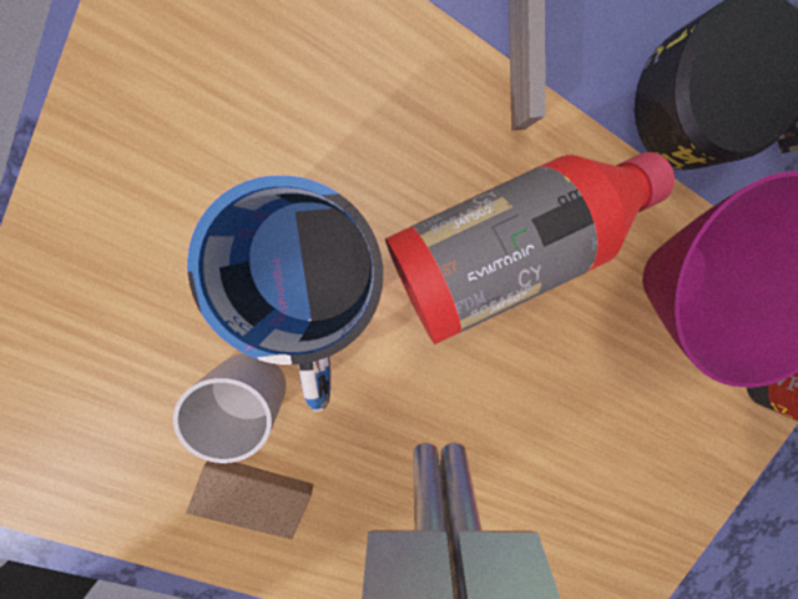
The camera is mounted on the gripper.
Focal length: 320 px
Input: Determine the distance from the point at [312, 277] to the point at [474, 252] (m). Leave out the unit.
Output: 0.10
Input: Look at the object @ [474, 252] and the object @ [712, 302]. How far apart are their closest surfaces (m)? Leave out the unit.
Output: 0.02
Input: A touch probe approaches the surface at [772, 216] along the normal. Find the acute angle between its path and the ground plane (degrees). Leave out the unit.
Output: 31
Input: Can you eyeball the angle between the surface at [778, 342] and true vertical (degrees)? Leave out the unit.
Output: 29
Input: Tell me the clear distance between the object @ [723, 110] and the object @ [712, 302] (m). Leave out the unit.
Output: 0.02
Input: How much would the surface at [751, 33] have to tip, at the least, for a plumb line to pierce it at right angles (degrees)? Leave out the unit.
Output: 0
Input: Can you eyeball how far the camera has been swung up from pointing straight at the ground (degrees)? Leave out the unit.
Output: 13
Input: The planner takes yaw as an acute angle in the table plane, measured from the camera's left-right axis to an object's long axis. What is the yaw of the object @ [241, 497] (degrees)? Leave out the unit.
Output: 24
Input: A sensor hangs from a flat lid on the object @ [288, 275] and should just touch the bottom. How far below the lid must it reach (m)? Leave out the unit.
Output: 0.06
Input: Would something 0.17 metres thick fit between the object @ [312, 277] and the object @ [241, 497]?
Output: No
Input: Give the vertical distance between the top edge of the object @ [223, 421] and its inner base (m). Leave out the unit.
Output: 0.04
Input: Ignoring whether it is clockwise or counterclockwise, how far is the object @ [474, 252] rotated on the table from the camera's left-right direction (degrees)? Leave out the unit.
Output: 25
